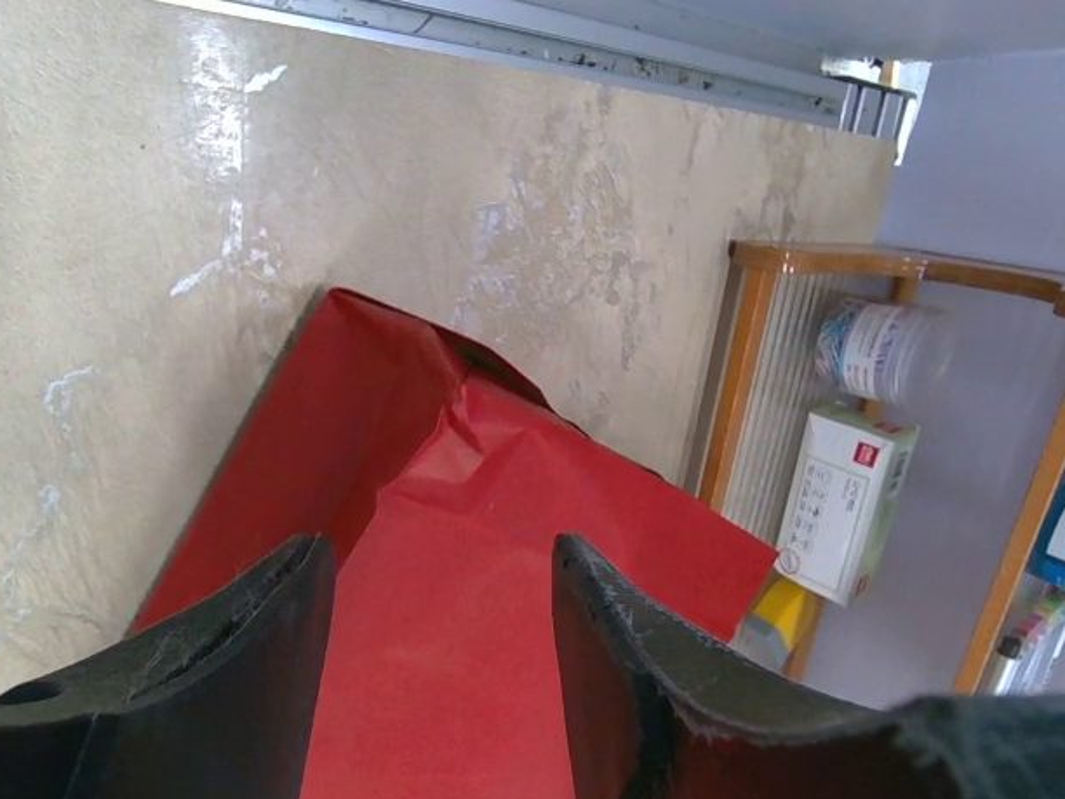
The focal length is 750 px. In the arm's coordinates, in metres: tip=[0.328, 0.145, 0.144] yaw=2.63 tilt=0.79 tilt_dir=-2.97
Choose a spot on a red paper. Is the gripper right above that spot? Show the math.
Red paper: pixel (404, 451)
Spot straight below the gripper: (203, 379)
Offset right in the image ≈ 0.027 m
Offset up in the image ≈ -0.005 m
Image right, in the arm's axes = (cos(yaw), sin(yaw)) = (cos(2.63), sin(2.63)) = (-0.872, 0.490)
Image up, in the arm's axes = (-sin(yaw), cos(yaw)) = (-0.490, -0.872)
Move = offset right × image right + offset up × image up = 0.027 × (-0.872, 0.490) + (-0.005) × (-0.490, -0.872) = (-0.021, 0.018) m
Goal = tip + move = (0.328, 0.145) + (-0.021, 0.018) = (0.307, 0.163) m
Distance to move = √((-0.021)² + 0.018²) = 0.028 m
Lined up (within 0.02 m)? 0.028 ≥ 0.02, so no
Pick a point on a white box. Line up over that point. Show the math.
White box: pixel (855, 448)
Spot straight below the gripper: (203, 379)
Offset right in the image ≈ 0.352 m
Offset up in the image ≈ -0.095 m
Image right, in the arm's axes = (cos(yaw), sin(yaw)) = (cos(2.63), sin(2.63)) = (-0.872, 0.490)
Image up, in the arm's axes = (-sin(yaw), cos(yaw)) = (-0.490, -0.872)
Move = offset right × image right + offset up × image up = 0.352 × (-0.872, 0.490) + (-0.095) × (-0.490, -0.872) = (-0.260, 0.255) m
Goal = tip + move = (0.328, 0.145) + (-0.260, 0.255) = (0.068, 0.400) m
Distance to move = √((-0.260)² + 0.255²) = 0.364 m
Lined up already (within 0.02 m)? 0.364 ≥ 0.02, so no
